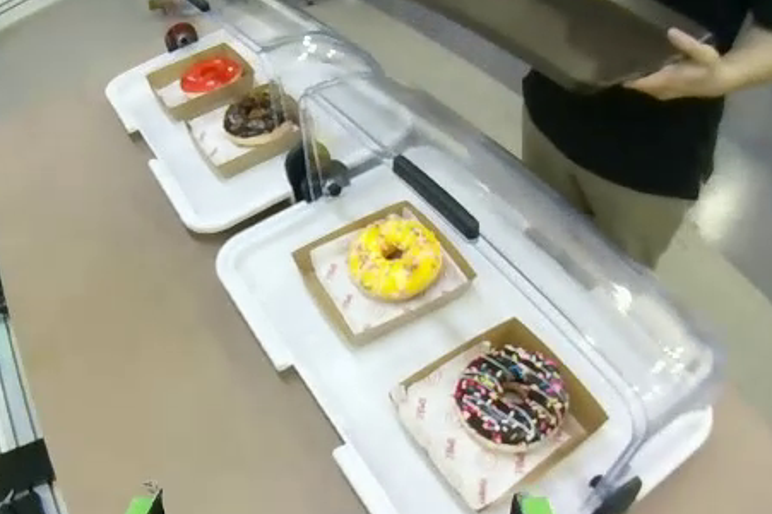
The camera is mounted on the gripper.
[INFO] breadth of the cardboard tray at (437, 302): 15 cm
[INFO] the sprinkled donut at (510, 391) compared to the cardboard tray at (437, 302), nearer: The sprinkled donut
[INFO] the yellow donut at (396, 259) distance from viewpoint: 63 cm
